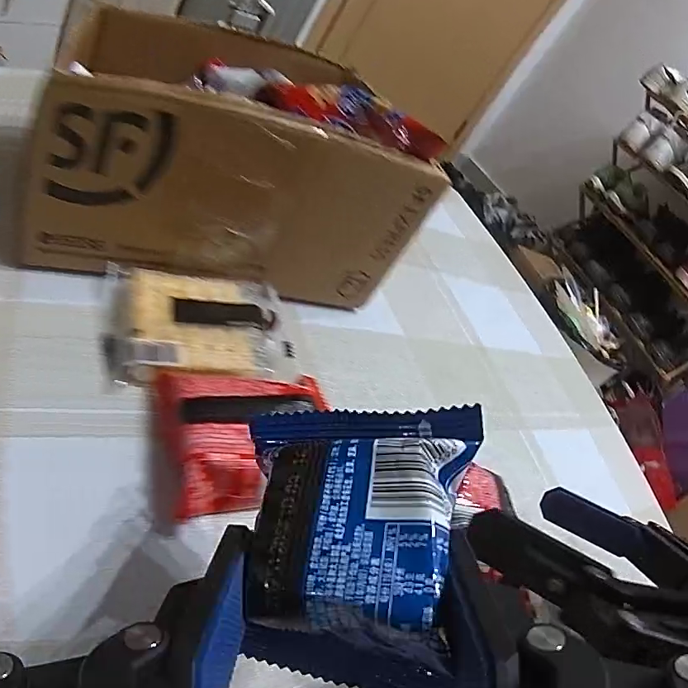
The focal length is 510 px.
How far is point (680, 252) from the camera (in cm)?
126.3
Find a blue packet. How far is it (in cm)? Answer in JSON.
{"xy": [352, 530], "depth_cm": 11.3}
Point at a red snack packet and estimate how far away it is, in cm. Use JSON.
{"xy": [205, 415], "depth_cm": 19.8}
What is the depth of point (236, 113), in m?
0.179
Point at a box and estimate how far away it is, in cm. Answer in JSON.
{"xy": [145, 168], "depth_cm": 18.7}
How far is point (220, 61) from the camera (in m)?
0.275
